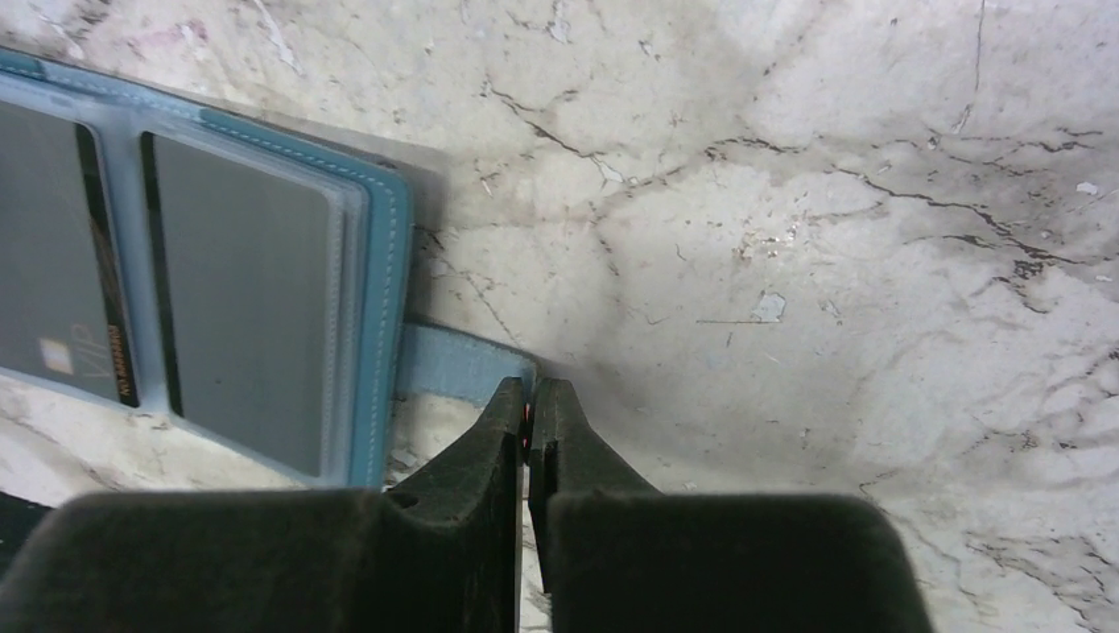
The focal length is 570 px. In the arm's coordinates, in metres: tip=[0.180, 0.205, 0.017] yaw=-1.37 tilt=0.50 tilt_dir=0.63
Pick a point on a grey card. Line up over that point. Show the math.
Grey card: at (63, 332)
Going straight down, the gripper lands at: (544, 377)
Gap right in the image ≈ -0.138 m
Gap up in the image ≈ 0.007 m
Image right, in the arm's axes = (cos(yaw), sin(yaw)) = (cos(-1.37), sin(-1.37)) = (0.199, -0.980)
Image up, in the arm's axes = (-sin(yaw), cos(yaw)) = (0.980, 0.199)
Move = gap right × image right + gap up × image up = -0.138 × (0.199, -0.980) + 0.007 × (0.980, 0.199) = (-0.021, 0.137) m
New position = tip + move = (0.180, 0.205) + (-0.021, 0.137) = (0.159, 0.342) m
Length of the move = √((-0.021)² + 0.137²) = 0.139 m
Lined up before moving (within 0.02 m)? 0.139 ≥ 0.02, so no
